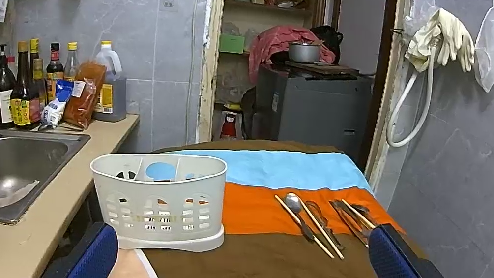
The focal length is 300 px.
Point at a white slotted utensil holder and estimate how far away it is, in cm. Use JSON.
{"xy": [160, 199], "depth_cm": 37.2}
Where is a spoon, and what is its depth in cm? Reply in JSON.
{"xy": [294, 206], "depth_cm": 55.0}
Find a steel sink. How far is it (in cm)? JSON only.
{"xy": [3, 167], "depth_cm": 68.2}
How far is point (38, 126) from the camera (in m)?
0.767
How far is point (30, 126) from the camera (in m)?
0.757
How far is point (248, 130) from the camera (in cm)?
203.8
